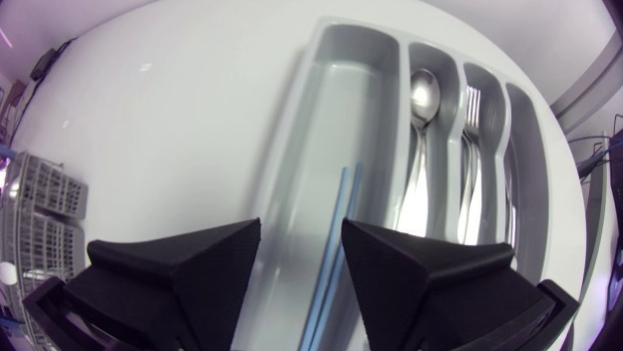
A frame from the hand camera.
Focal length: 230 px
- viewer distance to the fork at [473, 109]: 0.205 m
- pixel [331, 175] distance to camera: 0.197 m
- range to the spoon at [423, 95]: 0.200 m
